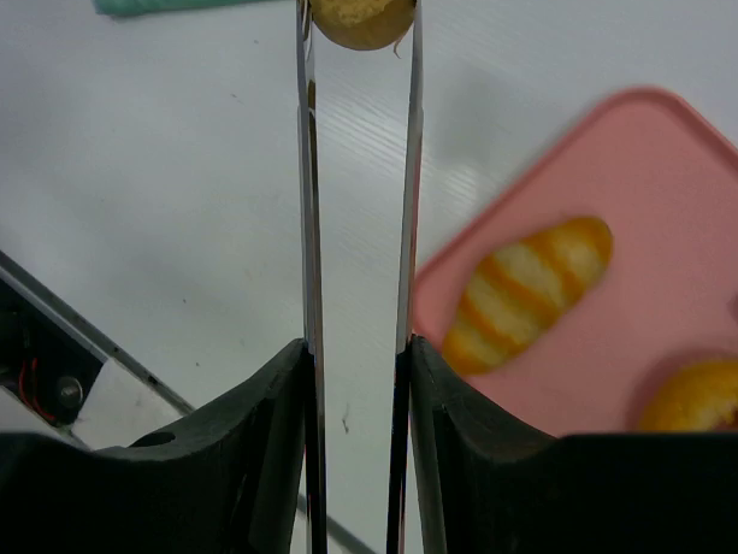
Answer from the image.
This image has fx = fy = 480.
Which of the spot at pixel (64, 237) and the spot at pixel (728, 16) is at the greater distance from the camera?
[A] the spot at pixel (64, 237) [B] the spot at pixel (728, 16)
=> [A] the spot at pixel (64, 237)
If you measured from the camera, would the spot at pixel (99, 287) or the spot at pixel (630, 151) be closer?
[A] the spot at pixel (630, 151) [B] the spot at pixel (99, 287)
=> [A] the spot at pixel (630, 151)
What's the distance to the spot at pixel (600, 184) from the camera position?
[A] 170.4 cm [B] 95.2 cm [C] 53.2 cm [D] 29.7 cm
=> [D] 29.7 cm
What's the z-distance of the spot at pixel (140, 104) from the camera?
[A] 25.9 cm [B] 40.4 cm
=> [B] 40.4 cm
Find the distance between the spot at pixel (630, 151) and the spot at pixel (608, 124).
[A] 14.1 cm [B] 4.0 cm [C] 2.1 cm [D] 7.5 cm
=> [C] 2.1 cm
Estimate depth: the spot at pixel (608, 124).
[A] 6.7 cm [B] 61.4 cm [C] 29.4 cm [D] 14.1 cm
=> [C] 29.4 cm
Not the pixel distance, the real one: how far is the spot at pixel (140, 104) from the spot at pixel (99, 287)?
[A] 8.2 cm [B] 16.3 cm
=> [B] 16.3 cm
What is the true 3D distance from the spot at pixel (600, 184) to the spot at pixel (64, 237)?
[A] 44.4 cm [B] 21.3 cm
=> [A] 44.4 cm
